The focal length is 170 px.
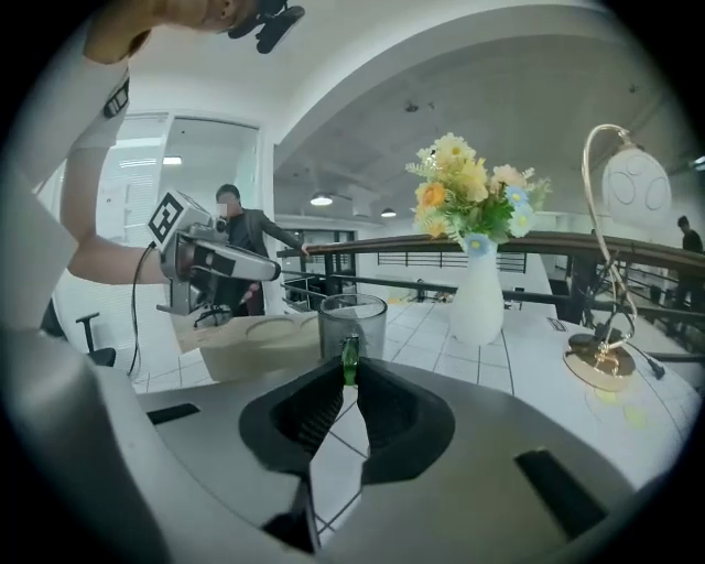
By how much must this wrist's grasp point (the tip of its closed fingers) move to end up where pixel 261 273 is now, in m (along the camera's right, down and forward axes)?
(-0.089, -0.059, 0.057)

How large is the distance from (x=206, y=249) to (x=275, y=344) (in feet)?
0.459

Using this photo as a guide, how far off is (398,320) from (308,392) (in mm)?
362

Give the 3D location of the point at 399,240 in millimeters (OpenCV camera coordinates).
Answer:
(217, -179, 749)

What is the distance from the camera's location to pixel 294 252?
158.5cm

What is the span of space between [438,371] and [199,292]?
0.341 m

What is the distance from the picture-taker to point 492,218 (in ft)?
0.562

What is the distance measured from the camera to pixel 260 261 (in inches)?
6.35

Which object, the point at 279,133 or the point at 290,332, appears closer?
the point at 290,332

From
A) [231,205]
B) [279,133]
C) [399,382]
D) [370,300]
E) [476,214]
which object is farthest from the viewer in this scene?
[279,133]

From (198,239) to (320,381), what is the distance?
19.3cm

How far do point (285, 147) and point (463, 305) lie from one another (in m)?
2.084

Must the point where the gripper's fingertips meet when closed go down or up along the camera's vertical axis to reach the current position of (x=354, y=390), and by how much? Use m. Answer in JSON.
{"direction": "down", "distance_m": 0.094}

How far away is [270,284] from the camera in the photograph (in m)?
1.507

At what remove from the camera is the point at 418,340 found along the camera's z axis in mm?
301

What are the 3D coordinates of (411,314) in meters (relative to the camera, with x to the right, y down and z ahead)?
(0.156, 0.094, 0.425)

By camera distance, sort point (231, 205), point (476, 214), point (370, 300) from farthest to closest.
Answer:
1. point (231, 205)
2. point (476, 214)
3. point (370, 300)

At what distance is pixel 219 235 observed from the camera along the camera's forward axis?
199 mm

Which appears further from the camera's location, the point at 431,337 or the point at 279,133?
the point at 279,133

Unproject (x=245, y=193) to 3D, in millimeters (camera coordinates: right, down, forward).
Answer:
(-1116, -893, 1449)

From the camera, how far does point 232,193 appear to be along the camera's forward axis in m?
1.036

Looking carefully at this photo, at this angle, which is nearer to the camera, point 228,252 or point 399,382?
point 399,382

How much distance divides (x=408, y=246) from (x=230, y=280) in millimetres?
688

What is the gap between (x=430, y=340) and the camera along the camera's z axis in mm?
294

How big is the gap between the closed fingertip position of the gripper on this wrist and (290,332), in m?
0.152

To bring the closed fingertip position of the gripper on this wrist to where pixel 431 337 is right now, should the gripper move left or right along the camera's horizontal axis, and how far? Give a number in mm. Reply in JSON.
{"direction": "right", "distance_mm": 165}

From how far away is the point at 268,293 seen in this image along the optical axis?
4.910 ft
